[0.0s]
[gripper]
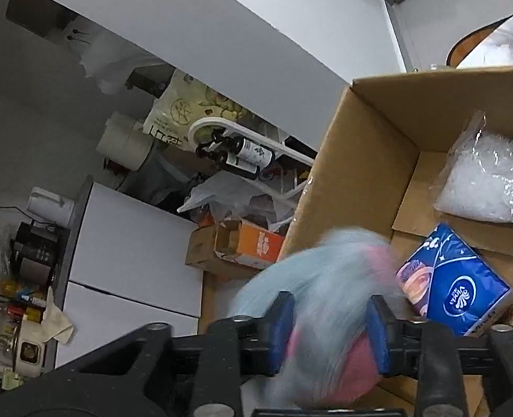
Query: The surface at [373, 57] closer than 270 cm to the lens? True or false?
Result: True.
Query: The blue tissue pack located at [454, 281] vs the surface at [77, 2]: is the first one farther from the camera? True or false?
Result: False.
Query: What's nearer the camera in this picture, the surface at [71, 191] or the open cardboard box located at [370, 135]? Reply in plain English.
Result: It's the open cardboard box located at [370, 135].
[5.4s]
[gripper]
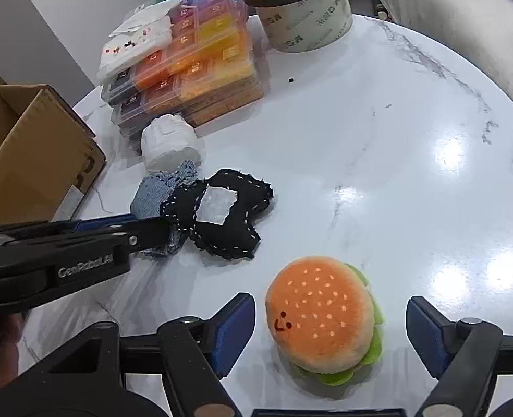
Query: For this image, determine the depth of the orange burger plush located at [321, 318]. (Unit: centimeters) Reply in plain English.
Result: Depth: 12.0 cm.
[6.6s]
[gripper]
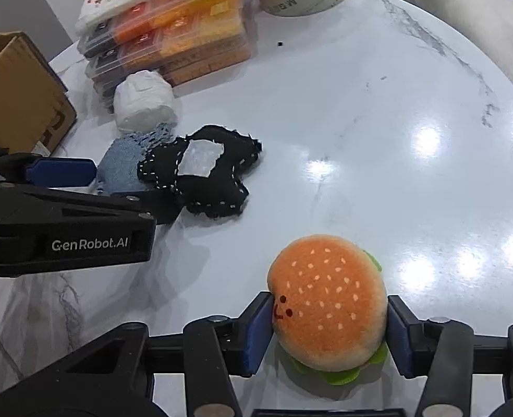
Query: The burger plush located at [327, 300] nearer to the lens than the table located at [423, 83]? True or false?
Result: True.
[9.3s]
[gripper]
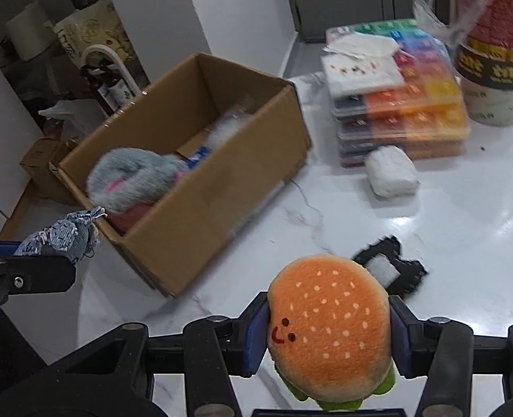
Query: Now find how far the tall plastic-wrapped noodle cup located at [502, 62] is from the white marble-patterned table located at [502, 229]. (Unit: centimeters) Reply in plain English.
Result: Close to 16.4 cm.
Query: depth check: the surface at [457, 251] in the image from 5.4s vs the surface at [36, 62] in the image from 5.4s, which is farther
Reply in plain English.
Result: The surface at [36, 62] in the image from 5.4s is the farther one.
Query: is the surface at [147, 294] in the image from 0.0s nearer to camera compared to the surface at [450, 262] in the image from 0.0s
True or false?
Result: False.
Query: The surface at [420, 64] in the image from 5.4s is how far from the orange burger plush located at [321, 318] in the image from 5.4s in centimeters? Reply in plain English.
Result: Straight line: 23.5 cm.
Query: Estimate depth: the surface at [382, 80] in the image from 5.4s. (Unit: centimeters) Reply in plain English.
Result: Looks like 27.4 cm.
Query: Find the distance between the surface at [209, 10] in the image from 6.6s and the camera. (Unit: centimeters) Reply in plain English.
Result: About 25.8 cm from the camera.
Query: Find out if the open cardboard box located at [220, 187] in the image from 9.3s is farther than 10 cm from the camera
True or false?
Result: True.
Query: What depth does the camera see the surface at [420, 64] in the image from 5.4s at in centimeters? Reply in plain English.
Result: The surface at [420, 64] in the image from 5.4s sits about 26.8 cm away.
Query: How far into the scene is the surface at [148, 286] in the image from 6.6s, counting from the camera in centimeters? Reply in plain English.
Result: Maybe 21.1 cm.
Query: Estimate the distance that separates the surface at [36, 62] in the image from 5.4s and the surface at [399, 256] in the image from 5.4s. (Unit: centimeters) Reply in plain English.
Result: Straight line: 109.3 cm.
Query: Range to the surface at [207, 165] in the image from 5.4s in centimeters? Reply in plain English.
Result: Looks like 29.4 cm.
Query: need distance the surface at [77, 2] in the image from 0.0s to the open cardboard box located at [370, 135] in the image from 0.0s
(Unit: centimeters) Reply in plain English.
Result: Around 82.3 cm.
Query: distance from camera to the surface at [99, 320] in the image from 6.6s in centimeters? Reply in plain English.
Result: It's 21.0 cm away.
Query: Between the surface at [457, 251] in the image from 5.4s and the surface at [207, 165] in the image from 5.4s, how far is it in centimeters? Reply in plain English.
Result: ~18.8 cm
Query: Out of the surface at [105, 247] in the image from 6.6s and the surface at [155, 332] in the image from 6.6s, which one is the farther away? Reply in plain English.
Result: The surface at [155, 332] in the image from 6.6s is the more distant one.
